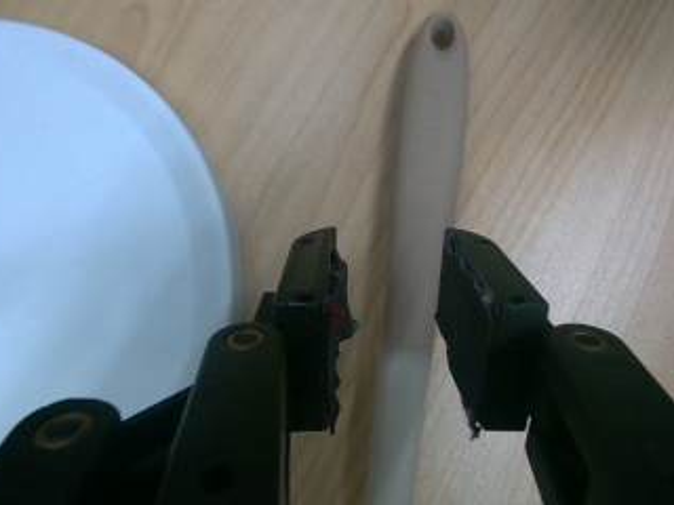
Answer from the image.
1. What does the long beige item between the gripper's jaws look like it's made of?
It looks like it is made of smooth plastic or silicone.
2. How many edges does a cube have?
Twelve edges
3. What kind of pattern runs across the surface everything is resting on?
It has a light brown pattern of streaky grain lines.
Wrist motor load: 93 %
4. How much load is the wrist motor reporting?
93 %
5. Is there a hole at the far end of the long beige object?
Yes, there is.
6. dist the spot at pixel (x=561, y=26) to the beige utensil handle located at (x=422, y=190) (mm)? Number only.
92
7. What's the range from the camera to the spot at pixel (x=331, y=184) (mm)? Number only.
164
